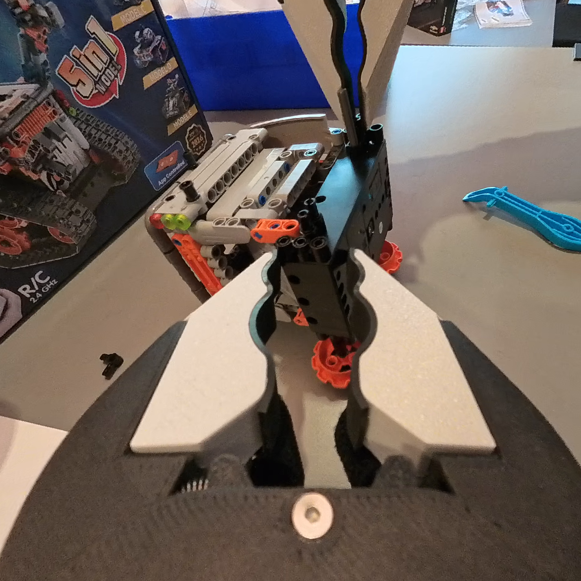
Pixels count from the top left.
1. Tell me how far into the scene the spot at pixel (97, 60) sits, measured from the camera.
10.3 inches
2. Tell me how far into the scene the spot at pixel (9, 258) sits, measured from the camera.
10.1 inches
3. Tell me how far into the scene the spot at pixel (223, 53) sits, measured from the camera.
14.8 inches
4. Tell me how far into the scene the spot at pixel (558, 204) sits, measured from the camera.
9.9 inches
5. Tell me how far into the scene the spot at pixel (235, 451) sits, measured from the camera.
2.8 inches
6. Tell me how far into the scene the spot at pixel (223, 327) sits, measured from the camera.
3.7 inches
